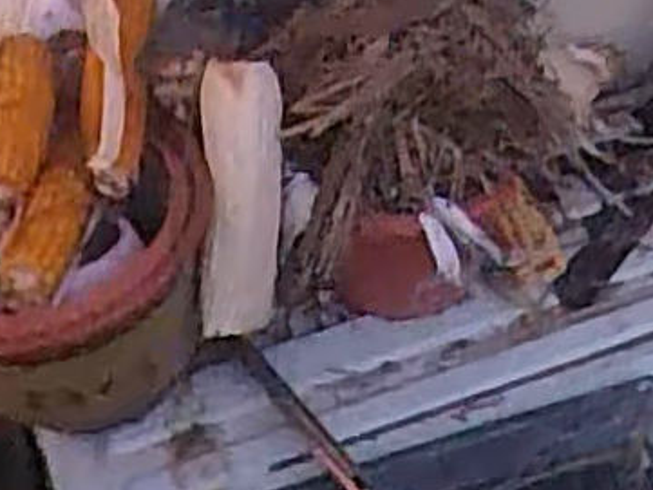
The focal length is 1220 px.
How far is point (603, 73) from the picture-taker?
898 mm

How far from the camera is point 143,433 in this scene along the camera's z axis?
76.3cm

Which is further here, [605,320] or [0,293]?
[605,320]

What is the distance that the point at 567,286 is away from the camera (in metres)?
0.82

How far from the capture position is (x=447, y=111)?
662mm

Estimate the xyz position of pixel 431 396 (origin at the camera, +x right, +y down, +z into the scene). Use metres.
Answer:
(0.066, 0.094, 0.765)

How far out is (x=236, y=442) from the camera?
0.75 meters

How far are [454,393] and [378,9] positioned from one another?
9.79 inches

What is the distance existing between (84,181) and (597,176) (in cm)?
37.1

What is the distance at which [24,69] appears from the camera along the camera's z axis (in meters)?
0.75

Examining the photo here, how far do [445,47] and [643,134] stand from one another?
0.31m

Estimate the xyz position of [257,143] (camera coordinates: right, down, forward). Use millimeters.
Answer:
(-40, -59, 709)

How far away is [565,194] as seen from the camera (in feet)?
2.81

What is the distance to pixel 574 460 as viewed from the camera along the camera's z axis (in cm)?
73.5

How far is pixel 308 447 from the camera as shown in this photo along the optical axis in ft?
2.42

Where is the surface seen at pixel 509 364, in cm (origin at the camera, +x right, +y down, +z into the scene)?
(11.7, 7.6, 77.8)

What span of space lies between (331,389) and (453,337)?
86mm

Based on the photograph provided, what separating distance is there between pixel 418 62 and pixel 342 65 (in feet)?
0.15

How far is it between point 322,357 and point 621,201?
0.808 feet
